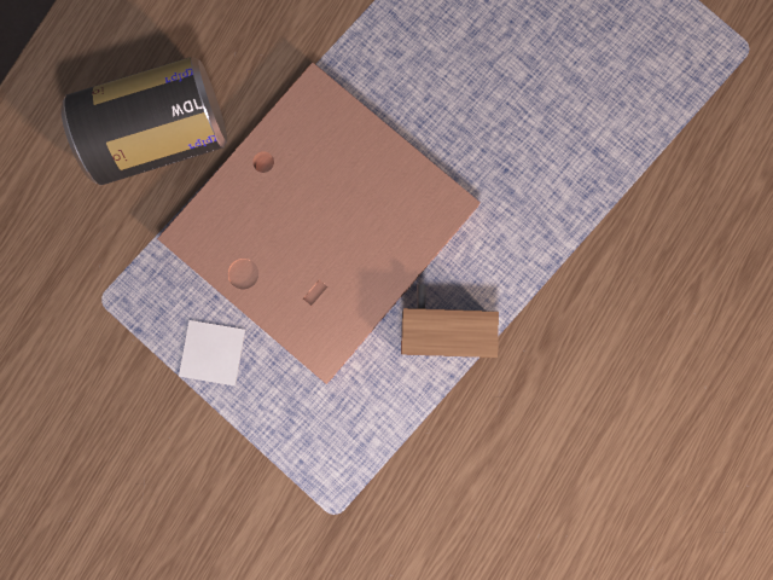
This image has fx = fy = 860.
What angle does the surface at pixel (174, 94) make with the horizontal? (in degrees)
roughly 1°

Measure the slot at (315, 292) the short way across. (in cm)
roughly 0.9 cm

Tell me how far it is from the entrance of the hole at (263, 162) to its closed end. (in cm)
roughly 1.6 cm

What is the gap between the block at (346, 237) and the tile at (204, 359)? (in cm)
roughly 1.0 cm

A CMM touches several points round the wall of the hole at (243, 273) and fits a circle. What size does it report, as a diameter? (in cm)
roughly 2.5 cm

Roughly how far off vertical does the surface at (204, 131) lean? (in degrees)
roughly 39°

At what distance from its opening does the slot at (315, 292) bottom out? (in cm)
roughly 0.7 cm

